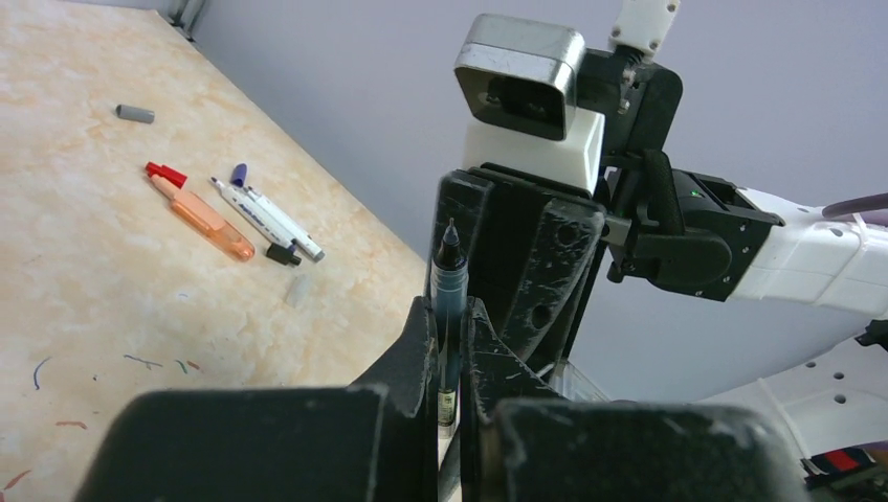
Where, left or right, would the black cap @ (279, 253) be in a top-bottom flipped copy of the picture? left
If y counts upward from the bottom of the image, does max(y of the purple cap @ (239, 175), y of the black cap @ (279, 253)) equal the y of the purple cap @ (239, 175)? yes
Suppose someone pokes the purple cap @ (239, 175) so it slides right in the picture; does it go away from the centre or toward the centre of the frame? toward the centre
If the gripper moved a little to the right in this view, would it get closer to the purple cap @ (239, 175)? no
